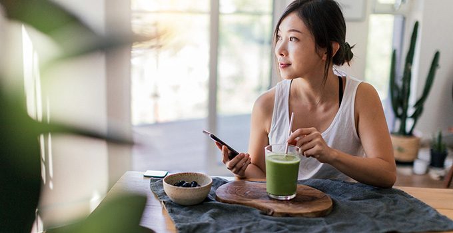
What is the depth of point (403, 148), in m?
3.551
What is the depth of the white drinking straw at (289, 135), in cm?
118.9
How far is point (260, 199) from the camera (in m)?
1.131
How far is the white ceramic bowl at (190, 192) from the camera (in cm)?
110.2
